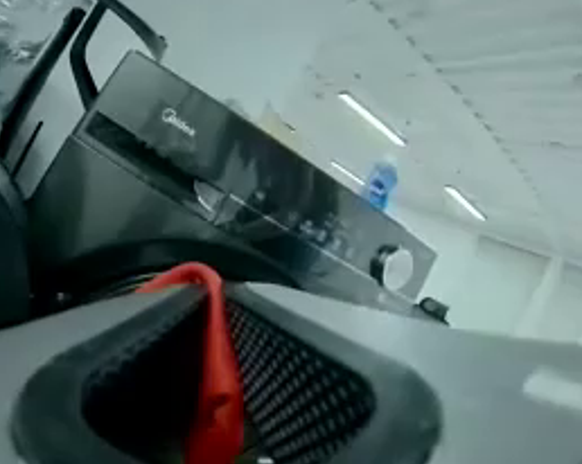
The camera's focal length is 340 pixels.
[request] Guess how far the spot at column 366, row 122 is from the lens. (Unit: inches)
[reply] Roughly 162 inches.
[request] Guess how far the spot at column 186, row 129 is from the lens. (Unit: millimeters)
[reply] Roughly 378 millimeters.
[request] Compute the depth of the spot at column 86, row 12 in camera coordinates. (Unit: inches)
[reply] Roughly 29 inches.
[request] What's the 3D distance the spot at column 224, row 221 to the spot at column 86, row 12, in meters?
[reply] Roughly 0.85 meters.
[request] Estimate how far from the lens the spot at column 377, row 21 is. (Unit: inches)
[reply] Roughly 95 inches.
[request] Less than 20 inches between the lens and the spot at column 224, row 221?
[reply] Yes.
